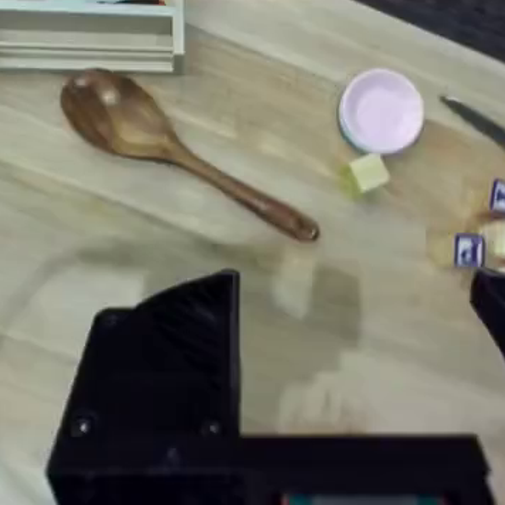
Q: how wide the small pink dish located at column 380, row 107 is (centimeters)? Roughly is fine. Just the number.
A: 8
